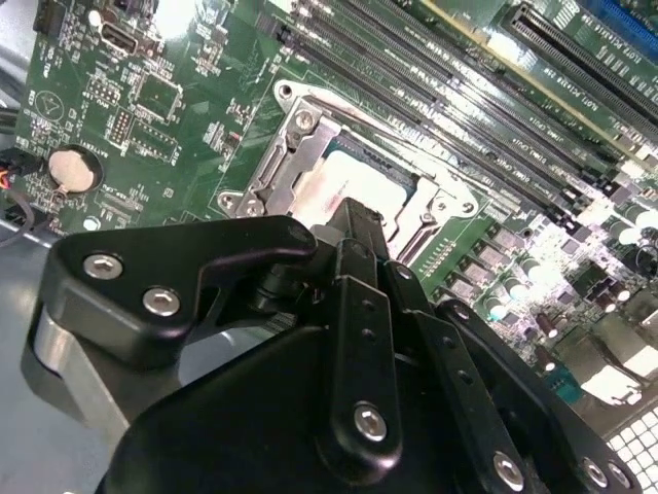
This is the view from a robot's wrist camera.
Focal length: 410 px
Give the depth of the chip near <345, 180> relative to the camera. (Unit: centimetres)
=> About 17.6 centimetres.
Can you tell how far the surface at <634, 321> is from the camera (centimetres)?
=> About 19.5 centimetres.
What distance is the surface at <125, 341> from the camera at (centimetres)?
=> About 6.6 centimetres.
